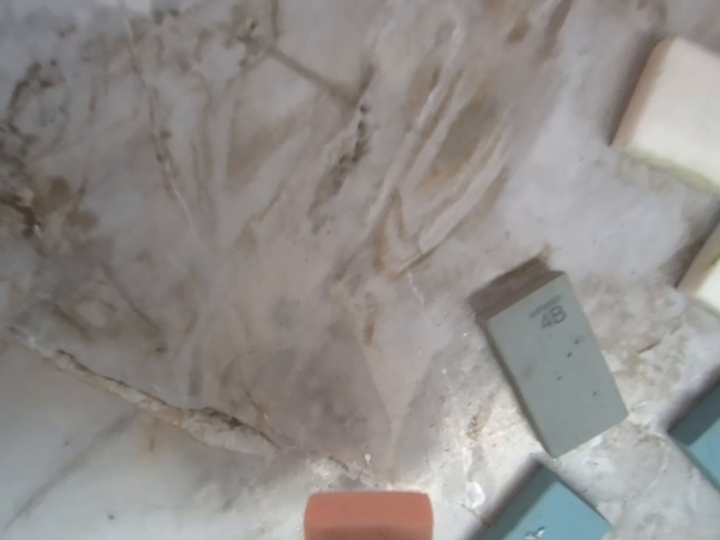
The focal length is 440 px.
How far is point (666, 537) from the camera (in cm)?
14.2
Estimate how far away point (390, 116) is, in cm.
11.3
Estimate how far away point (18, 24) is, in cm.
10.6
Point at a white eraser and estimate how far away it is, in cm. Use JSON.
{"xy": [712, 124], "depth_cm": 10.6}
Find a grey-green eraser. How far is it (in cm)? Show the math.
Pixel: (541, 336)
Edge pixels: (521, 294), (590, 439)
Apparent span = √((590 - 521)² + (439 - 294)²) = 161 px
Physical span ≈ 4.4 cm
Distance = focal length × physical span / apparent span = 440 × 4.4 / 161 = 12.0 cm
